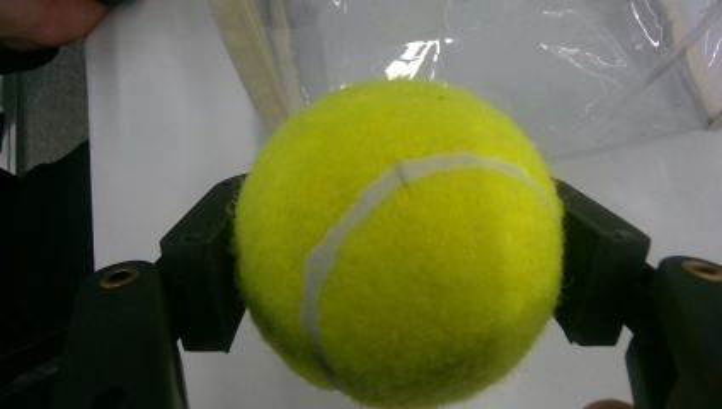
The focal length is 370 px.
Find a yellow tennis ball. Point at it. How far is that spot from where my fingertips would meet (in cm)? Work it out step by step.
Where the fingertips would meet: pixel (389, 225), depth ≈ 11.2 cm
Yellow tennis ball: pixel (399, 208), depth ≈ 5.9 cm
Forward = object depth - fingertip depth = 5.9 - 11.2 = -5.3 cm
Right of the fingertips ≈ -0.3 cm
Down from the fingertips ≈ -0.6 cm
Total distance = √(forward² + right² + down²) = √((-5.3)² + (-0.3)² + (-0.6)²) = 5.3 cm
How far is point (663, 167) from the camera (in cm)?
21.5
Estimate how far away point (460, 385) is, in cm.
6.4
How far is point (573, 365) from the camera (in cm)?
19.9
